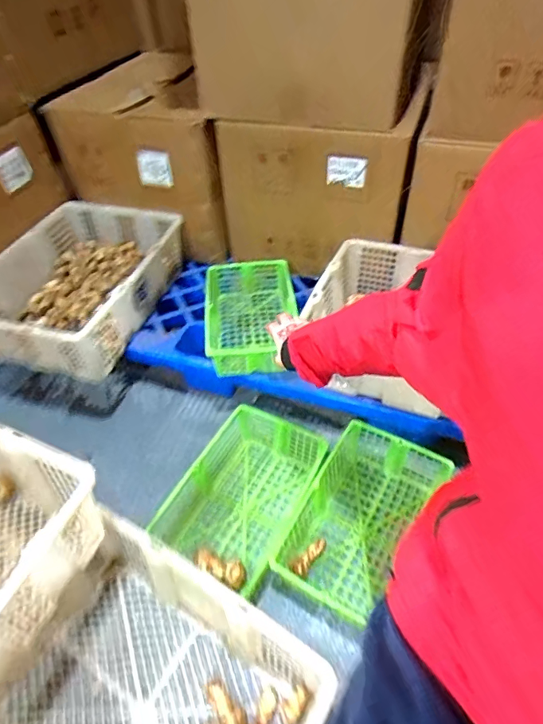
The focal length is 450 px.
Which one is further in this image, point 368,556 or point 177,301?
point 177,301

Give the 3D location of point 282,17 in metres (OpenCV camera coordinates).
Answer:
(0.020, -0.656, 0.865)

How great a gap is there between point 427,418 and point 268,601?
1.438 ft

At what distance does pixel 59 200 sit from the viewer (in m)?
1.119

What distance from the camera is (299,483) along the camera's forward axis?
93.1 cm

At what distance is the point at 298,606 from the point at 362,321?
524 mm

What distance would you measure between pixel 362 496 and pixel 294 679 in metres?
0.356

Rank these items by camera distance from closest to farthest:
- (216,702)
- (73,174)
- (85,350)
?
(216,702), (85,350), (73,174)

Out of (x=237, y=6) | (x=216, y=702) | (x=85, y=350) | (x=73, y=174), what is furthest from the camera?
(x=73, y=174)

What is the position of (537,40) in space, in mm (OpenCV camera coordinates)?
(425, -512, 725)

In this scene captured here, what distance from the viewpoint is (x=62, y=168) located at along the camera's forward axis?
1074 mm

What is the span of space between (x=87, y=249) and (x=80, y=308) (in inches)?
7.40

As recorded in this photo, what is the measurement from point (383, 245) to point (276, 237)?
0.259 meters

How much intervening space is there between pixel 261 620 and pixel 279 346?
0.408m

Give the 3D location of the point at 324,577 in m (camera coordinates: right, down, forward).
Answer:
(0.094, 0.383, 0.807)

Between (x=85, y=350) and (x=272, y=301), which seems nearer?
(x=85, y=350)

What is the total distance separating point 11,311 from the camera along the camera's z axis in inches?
41.22

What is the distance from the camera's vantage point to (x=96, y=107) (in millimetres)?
1077

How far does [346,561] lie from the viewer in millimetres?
826

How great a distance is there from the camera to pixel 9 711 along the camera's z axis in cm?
69.5

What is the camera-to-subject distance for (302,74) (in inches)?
41.59

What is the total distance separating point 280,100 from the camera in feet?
3.580

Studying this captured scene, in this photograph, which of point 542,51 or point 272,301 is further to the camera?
point 272,301
